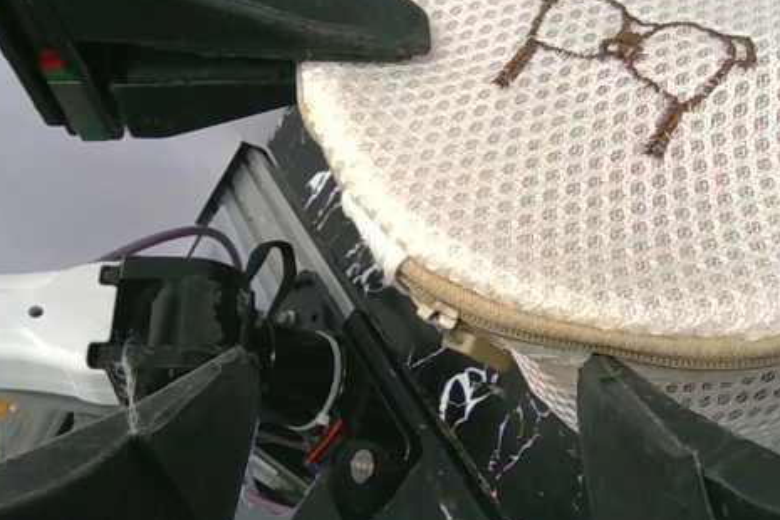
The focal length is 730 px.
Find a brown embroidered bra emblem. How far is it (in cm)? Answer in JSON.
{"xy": [644, 44], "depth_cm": 16.8}
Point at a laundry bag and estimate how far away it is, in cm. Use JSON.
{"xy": [678, 173], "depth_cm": 15.2}
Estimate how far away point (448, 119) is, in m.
0.16
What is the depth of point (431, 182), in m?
0.15
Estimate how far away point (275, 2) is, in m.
0.17
